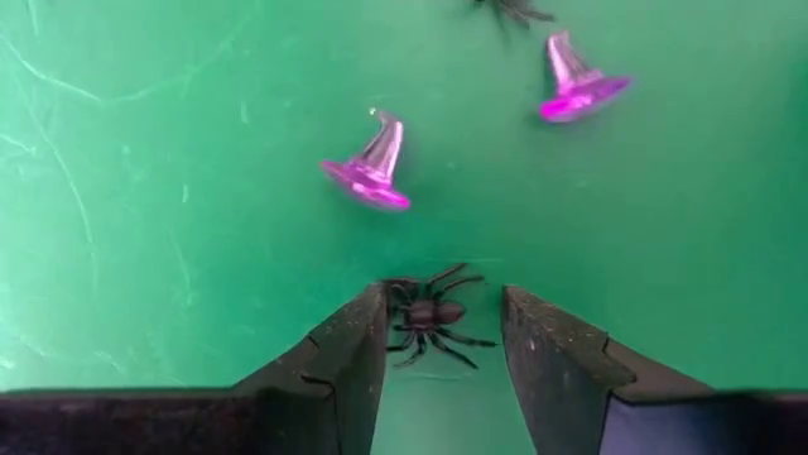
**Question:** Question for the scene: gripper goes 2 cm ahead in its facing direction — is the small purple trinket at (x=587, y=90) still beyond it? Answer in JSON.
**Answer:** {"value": false}

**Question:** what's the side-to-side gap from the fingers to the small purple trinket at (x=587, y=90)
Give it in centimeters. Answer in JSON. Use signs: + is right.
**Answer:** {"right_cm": 3.4}

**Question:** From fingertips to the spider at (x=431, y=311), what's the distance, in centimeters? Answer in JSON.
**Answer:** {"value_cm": 0.6}

